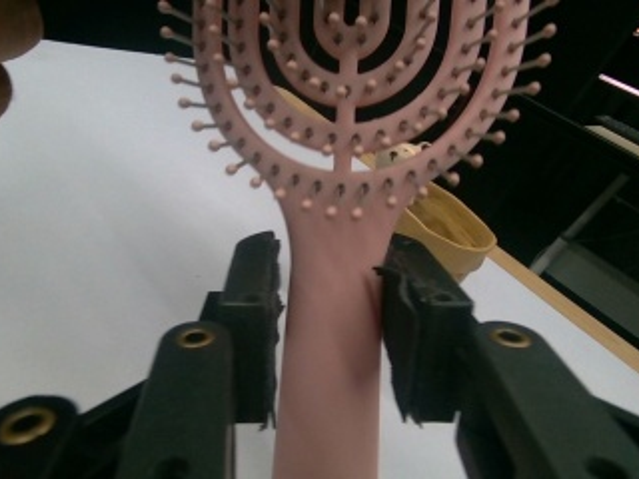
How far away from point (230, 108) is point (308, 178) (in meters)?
0.022

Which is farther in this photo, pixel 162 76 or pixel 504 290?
pixel 162 76

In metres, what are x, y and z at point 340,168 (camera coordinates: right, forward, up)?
(0.004, 0.091, 0.015)

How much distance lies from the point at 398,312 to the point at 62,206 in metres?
0.230

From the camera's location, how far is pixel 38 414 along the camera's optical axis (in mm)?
54

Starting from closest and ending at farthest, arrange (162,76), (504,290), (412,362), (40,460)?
(40,460) → (412,362) → (504,290) → (162,76)

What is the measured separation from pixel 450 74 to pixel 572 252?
1724 millimetres

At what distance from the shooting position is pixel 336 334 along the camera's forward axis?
8.6 centimetres

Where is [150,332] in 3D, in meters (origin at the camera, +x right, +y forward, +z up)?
(-0.080, 0.200, -0.044)

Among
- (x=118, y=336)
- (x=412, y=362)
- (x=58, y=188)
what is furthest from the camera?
(x=58, y=188)

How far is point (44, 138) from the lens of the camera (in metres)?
0.283

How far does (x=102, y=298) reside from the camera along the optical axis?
7.99 inches

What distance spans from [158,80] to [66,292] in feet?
1.050

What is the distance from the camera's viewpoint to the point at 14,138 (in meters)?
0.270

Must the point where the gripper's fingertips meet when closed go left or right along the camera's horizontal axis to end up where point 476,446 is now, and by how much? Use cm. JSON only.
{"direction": "right", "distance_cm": 2.4}

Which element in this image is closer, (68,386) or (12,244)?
(68,386)

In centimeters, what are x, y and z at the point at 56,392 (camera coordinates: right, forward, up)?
(-10.1, 16.0, -5.9)

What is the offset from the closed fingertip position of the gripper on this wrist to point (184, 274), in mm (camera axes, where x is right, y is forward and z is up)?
(-77, 127, -13)

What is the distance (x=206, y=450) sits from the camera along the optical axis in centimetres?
4.7

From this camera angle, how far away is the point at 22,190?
237 mm

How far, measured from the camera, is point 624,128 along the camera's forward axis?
4.207 ft

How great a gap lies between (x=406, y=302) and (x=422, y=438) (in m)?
0.171

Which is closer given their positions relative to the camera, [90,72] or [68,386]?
[68,386]

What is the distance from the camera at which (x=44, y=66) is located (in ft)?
1.199

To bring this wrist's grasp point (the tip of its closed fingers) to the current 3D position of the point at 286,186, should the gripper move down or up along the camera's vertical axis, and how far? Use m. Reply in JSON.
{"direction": "up", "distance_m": 0.018}

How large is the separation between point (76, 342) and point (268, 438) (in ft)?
0.303

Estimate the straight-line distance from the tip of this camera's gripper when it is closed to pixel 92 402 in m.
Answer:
0.118
